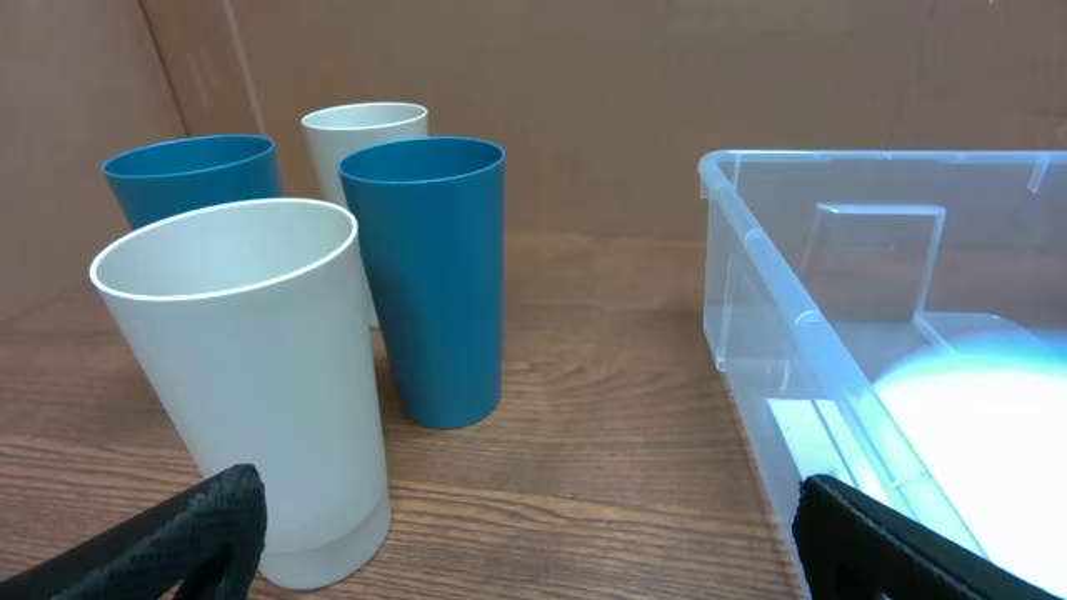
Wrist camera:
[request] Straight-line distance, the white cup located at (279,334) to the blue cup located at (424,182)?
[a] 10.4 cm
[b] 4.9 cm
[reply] a
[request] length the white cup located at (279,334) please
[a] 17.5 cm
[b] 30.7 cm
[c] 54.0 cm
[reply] a
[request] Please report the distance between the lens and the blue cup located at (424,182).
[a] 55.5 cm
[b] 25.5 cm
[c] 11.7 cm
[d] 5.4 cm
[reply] b
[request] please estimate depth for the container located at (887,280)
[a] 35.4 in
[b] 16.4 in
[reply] b
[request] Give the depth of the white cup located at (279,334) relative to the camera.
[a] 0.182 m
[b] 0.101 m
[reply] a
